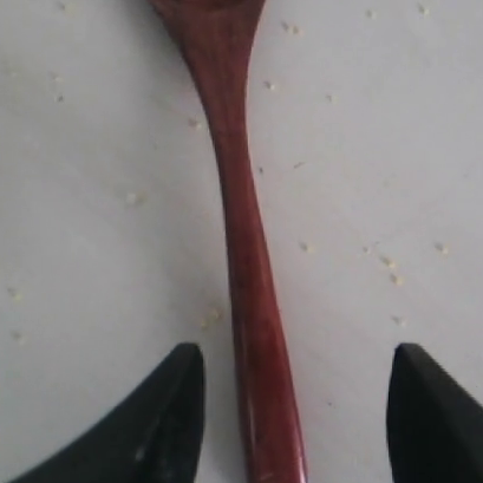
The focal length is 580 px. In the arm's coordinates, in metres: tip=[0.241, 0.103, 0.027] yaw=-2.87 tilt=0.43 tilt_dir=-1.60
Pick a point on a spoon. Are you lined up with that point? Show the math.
Spoon: at (209, 10)
Going straight down, the gripper lands at: (282, 358)
Gap right in the image ≈ -0.021 m
Gap up in the image ≈ 0.092 m
Image right, in the arm's axes = (cos(yaw), sin(yaw)) = (cos(-2.87), sin(-2.87)) = (-0.963, -0.268)
Image up, in the arm's axes = (-sin(yaw), cos(yaw)) = (0.268, -0.963)
Move = gap right × image right + gap up × image up = -0.021 × (-0.963, -0.268) + 0.092 × (0.268, -0.963) = (0.045, -0.083) m
Goal = tip + move = (0.241, 0.103) + (0.045, -0.083) = (0.286, 0.020) m
Length of the move = √(0.045² + (-0.083)²) = 0.094 m
Lined up (within 0.02 m)? 0.094 ≥ 0.02, so no
